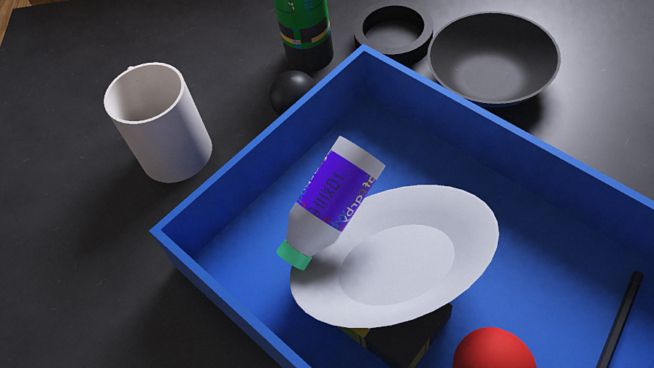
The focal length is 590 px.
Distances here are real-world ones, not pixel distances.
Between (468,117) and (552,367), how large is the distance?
24.3 centimetres

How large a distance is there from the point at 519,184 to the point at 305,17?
29.5 centimetres

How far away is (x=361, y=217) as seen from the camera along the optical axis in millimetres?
584

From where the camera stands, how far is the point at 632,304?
0.52 meters

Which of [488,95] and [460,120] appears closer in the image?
[460,120]

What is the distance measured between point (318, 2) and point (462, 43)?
183 mm

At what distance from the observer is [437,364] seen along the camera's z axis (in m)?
0.52

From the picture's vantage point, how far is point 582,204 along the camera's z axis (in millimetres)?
556

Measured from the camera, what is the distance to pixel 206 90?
0.74 meters

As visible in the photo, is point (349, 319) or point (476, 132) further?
point (476, 132)

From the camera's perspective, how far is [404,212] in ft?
1.88

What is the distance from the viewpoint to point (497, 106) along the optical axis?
63.4 cm

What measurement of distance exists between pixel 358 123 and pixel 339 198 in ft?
0.62

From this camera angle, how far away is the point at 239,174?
58.7 cm

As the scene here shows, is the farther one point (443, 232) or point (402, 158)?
point (402, 158)

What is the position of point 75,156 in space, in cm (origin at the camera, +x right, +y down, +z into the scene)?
(-29.8, -3.2, 70.1)

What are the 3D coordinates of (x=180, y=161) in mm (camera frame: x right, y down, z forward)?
(-158, -24, 638)
